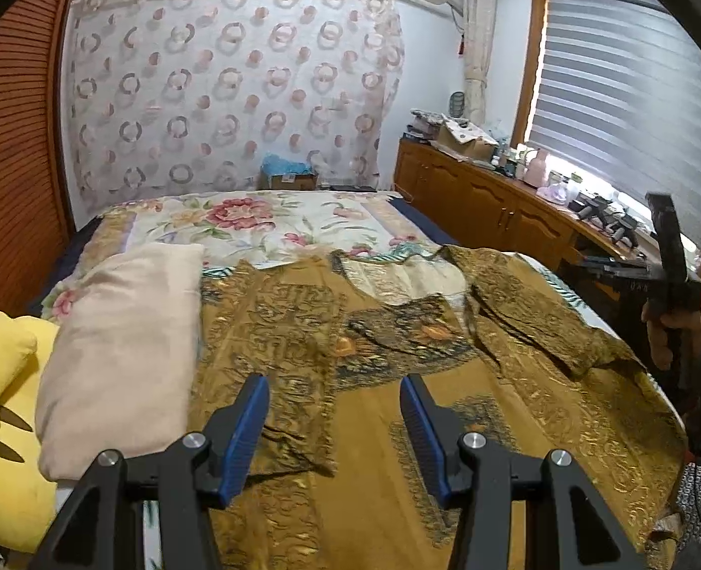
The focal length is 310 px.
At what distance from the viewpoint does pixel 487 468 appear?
6.3cm

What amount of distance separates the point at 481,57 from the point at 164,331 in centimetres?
245.9

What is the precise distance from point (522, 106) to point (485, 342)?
6.758ft

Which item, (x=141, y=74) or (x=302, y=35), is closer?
(x=141, y=74)

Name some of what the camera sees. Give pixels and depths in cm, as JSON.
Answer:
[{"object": "bed", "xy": [289, 217], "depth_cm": 119.1}, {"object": "gold patterned garment", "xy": [379, 418], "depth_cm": 20.8}]

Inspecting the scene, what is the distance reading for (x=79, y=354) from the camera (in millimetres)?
176

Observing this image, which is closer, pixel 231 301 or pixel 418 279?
pixel 231 301

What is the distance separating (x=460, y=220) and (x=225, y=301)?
5.807 ft

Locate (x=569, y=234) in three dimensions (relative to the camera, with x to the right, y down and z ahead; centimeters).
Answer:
(99.7, -23.9, 113.3)

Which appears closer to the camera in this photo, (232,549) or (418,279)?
(232,549)

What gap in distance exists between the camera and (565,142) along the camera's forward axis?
1.42 meters

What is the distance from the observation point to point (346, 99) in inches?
73.11

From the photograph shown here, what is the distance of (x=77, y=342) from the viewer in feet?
0.60

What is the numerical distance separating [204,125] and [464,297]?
193.7 cm

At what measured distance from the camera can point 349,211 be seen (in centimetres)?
132.1

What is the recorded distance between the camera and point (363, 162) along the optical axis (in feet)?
7.10

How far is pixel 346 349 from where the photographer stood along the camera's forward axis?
0.26m

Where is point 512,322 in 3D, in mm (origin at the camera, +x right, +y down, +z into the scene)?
(189, 41, 323)
